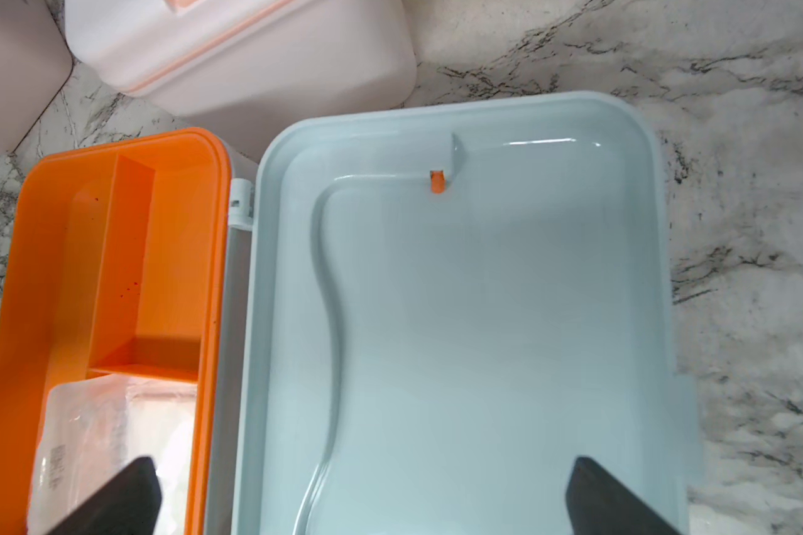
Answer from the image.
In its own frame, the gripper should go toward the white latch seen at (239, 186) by 5.7 centimeters left and 2.8 centimeters up.
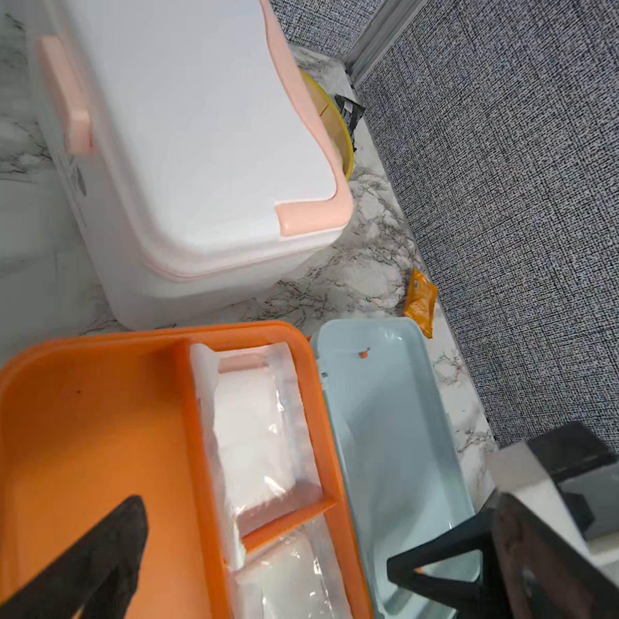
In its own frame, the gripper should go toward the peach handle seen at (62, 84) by 12.4 centimeters left and 10.6 centimeters up.
